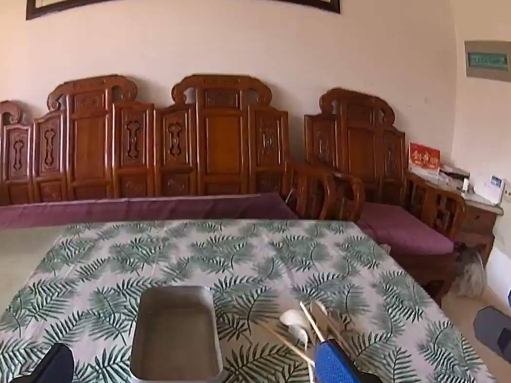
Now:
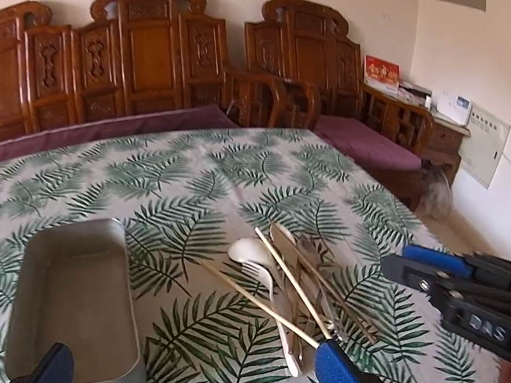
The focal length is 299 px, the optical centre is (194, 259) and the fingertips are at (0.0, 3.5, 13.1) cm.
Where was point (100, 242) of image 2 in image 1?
[193, 302]
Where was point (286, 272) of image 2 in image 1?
[318, 334]
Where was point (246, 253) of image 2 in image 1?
[292, 319]
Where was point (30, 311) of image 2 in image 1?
[140, 342]
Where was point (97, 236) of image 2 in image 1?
[191, 297]
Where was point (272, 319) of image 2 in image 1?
[305, 362]
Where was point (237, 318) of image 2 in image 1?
[282, 360]
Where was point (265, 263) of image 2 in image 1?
[304, 327]
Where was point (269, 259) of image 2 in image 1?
[308, 324]
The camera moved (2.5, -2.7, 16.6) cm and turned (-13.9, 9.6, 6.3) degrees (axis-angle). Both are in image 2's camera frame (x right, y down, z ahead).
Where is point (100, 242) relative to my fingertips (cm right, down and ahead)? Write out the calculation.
Match in image 1: (193, 302)
Lens distortion: too large to triangulate
Estimated depth ≈ 36.3 cm
Right of the camera ≈ -11.8 cm
Down from the camera ≈ -2.2 cm
From the fingertips = (right, down, depth) - fingertips = (-11.8, -2.2, 36.3) - (0.0, 3.5, 13.1) = (-11.8, -5.7, 23.2) cm
Would closing now pinch that exact spot? no
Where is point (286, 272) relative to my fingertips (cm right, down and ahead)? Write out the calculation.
Match in image 1: (318, 334)
Lens distortion: too large to triangulate
Estimated depth ≈ 32.7 cm
Right of the camera ≈ 10.5 cm
Down from the camera ≈ 1.4 cm
From the fingertips = (right, down, depth) - fingertips = (10.5, 1.4, 32.7) - (0.0, 3.5, 13.1) = (10.5, -2.1, 19.6) cm
Would closing now pinch that exact spot? no
